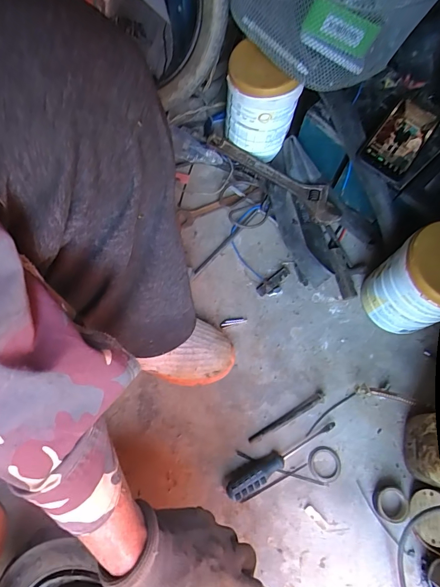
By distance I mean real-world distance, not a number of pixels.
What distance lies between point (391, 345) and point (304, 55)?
0.472m

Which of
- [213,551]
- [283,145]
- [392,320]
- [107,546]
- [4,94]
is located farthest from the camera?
[283,145]

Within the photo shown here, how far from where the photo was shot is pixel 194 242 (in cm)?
68.4

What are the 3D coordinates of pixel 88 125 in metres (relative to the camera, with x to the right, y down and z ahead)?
(-0.064, -0.082, 0.179)

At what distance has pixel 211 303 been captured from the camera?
2.139 feet

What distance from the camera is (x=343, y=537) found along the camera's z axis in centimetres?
53.8

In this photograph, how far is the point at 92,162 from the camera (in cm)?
19.4

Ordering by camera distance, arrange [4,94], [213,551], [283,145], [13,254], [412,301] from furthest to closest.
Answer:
1. [283,145]
2. [412,301]
3. [213,551]
4. [13,254]
5. [4,94]

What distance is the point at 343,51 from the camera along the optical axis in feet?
1.703

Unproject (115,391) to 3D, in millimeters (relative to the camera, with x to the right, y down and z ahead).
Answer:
(-74, 69, 262)

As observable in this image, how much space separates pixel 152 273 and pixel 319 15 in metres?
0.409

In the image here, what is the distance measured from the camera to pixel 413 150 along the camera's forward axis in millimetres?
588

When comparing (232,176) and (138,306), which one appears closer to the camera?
(138,306)

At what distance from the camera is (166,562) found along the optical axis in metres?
0.313

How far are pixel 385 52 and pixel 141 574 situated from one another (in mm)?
691

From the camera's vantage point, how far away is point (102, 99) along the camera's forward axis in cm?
18.1

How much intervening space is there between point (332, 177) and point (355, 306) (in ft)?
0.795

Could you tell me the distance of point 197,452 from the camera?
0.574 m

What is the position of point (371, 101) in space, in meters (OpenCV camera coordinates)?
(0.253, -0.321, 0.625)

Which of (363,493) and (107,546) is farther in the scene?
(363,493)

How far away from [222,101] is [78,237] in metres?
0.619

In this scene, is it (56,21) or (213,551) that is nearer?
(56,21)

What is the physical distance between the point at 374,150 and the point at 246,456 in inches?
20.22
